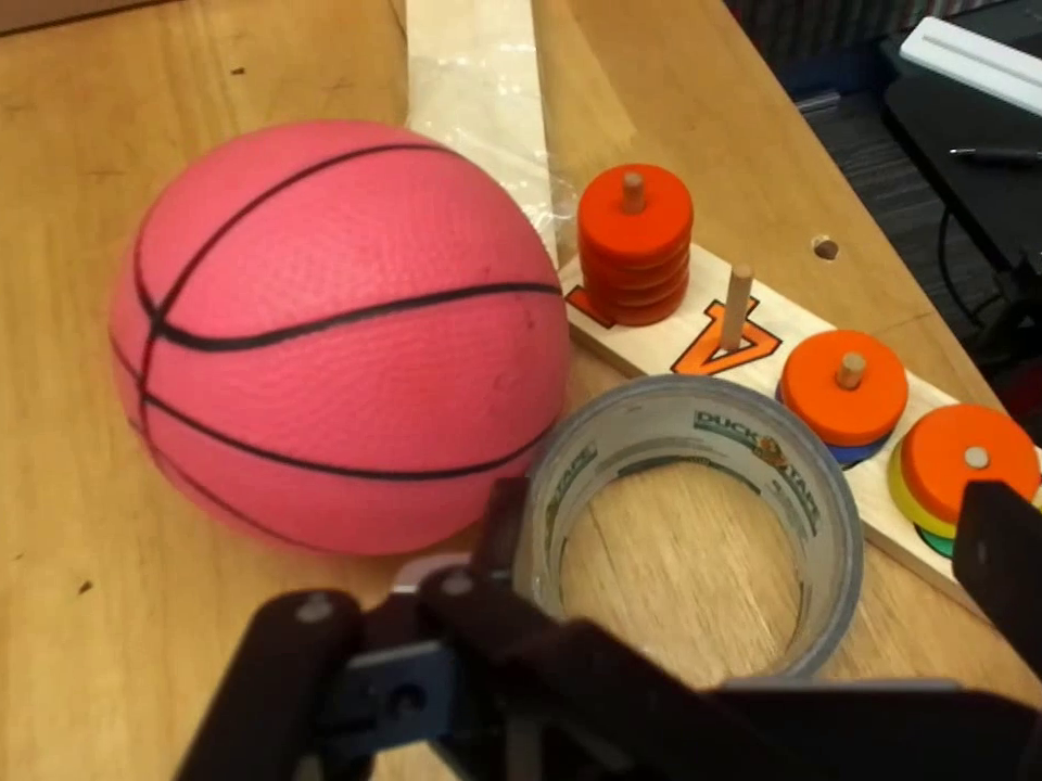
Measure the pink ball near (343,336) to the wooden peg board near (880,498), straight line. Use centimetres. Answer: Roughly 16 centimetres.
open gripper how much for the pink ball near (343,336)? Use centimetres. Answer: Roughly 11 centimetres.
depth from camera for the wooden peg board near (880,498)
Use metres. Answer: Roughly 0.24 metres.
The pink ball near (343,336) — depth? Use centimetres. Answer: Roughly 17 centimetres.
